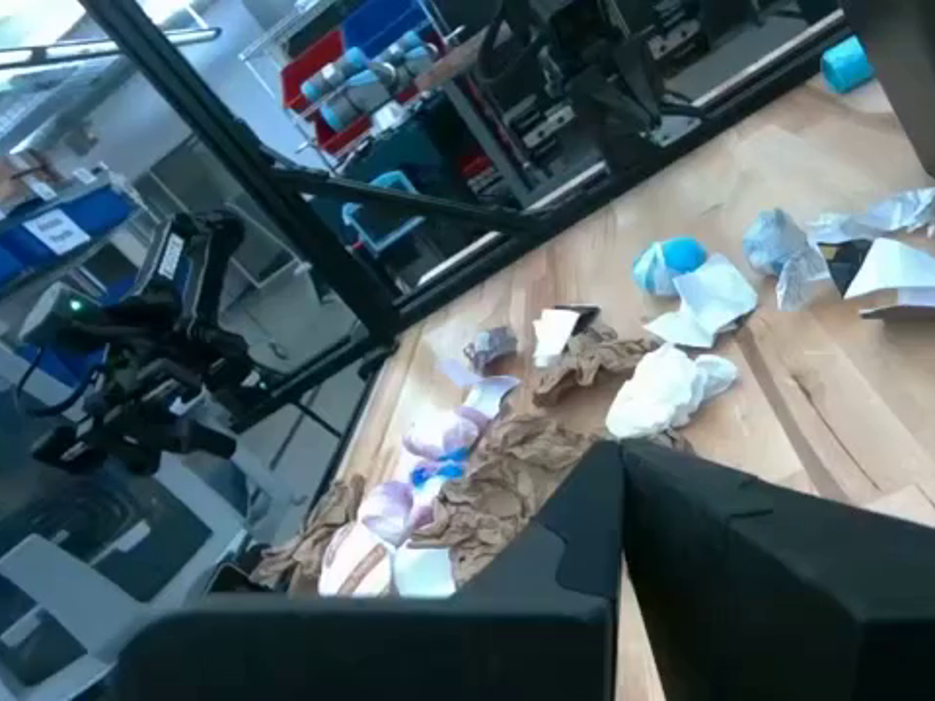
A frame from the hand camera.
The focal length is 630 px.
Sideways move to line up with the scattered trash located at (674, 382), please. Answer in centimeters. Just the number. Positive means right. Answer: 5.1
what depth is the scattered trash located at (674, 382) at
Answer in centimeters. Just the number. Answer: 34.3
